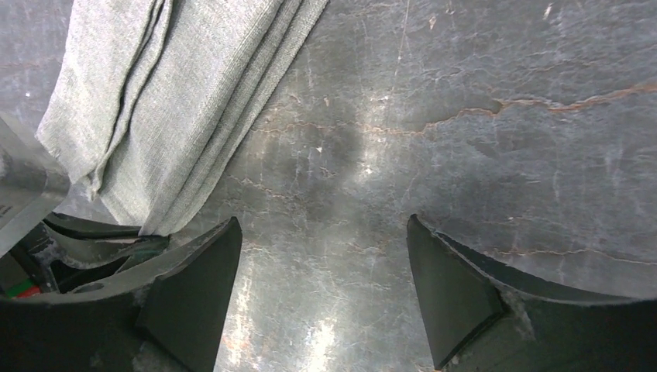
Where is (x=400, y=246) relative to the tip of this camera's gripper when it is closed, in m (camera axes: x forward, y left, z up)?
(0.010, -0.036, -0.012)

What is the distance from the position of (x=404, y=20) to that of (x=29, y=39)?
353 millimetres

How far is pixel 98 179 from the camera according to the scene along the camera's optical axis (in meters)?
0.28

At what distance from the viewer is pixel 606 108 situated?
11.3 cm

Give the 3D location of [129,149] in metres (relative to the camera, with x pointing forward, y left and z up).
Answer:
(0.254, 0.150, 0.028)

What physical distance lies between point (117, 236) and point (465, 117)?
0.684ft

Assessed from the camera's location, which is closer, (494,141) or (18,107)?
(494,141)

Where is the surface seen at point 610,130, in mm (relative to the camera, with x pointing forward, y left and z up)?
(113, -97, 19)

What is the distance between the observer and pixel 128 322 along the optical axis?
0.07 meters

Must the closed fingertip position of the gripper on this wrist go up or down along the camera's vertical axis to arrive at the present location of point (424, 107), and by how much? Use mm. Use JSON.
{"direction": "up", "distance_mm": 51}

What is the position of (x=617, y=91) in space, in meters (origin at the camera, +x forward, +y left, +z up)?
(0.111, -0.097, 0.032)

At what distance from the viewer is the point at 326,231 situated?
17.8cm

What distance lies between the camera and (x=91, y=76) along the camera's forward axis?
9.85 inches

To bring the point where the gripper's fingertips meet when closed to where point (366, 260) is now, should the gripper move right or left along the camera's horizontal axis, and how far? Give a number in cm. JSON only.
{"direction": "right", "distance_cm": 2.2}

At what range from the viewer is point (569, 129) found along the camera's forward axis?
119 mm

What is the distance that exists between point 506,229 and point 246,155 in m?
0.14

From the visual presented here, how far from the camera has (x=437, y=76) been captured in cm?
13.8

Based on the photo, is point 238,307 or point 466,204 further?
point 238,307

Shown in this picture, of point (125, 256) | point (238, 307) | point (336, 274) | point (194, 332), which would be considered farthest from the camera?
point (238, 307)

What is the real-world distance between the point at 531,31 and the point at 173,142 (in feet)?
0.68

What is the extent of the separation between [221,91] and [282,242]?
0.09 metres

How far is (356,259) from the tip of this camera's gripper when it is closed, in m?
0.04

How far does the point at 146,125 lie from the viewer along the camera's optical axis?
0.782 feet

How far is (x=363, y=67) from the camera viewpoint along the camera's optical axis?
0.501 feet

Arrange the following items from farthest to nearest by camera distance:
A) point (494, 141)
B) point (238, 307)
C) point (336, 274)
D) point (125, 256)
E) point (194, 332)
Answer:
point (238, 307) > point (125, 256) > point (336, 274) > point (494, 141) > point (194, 332)

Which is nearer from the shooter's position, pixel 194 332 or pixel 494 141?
pixel 194 332

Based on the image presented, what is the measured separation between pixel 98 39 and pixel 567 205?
0.29m
